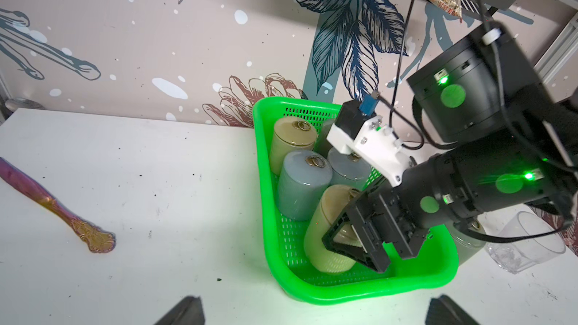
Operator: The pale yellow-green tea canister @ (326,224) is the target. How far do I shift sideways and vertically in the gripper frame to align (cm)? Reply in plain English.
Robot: The alignment correction needed for the pale yellow-green tea canister @ (326,224) in the end effector's frame is 1.2 centimeters to the right and 9.7 centimeters down.
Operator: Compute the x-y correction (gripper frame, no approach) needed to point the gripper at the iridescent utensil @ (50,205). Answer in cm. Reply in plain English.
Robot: Aligning the claw with the iridescent utensil @ (50,205) in the gripper's frame takes 35.3 centimeters to the left and 10.3 centimeters down.
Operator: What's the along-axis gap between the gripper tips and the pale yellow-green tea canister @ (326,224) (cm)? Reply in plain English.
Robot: 16.2 centimeters from the fingertips.
